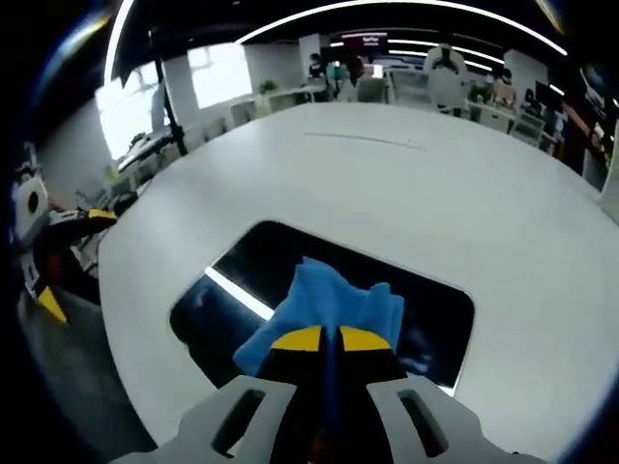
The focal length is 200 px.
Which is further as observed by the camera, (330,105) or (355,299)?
(330,105)

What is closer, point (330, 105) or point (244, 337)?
point (244, 337)

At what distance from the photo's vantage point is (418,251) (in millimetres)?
174

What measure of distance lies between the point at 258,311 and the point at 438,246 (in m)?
0.172

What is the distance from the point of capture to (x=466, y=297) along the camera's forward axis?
0.128m

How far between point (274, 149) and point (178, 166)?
0.354 metres

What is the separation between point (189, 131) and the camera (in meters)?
3.370

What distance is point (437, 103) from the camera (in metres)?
1.247

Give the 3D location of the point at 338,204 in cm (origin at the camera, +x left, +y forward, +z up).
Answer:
(-1.9, 23.9, 3.9)

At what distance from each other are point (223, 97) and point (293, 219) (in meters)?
5.235

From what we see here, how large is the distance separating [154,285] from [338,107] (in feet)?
3.026

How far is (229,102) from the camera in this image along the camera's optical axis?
12.316ft

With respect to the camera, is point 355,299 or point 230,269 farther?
point 230,269

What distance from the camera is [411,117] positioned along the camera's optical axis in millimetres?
592

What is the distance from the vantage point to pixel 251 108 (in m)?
3.824

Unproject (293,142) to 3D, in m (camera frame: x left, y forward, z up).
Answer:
(0.066, 0.437, 0.220)

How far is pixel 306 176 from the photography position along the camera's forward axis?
30.0cm

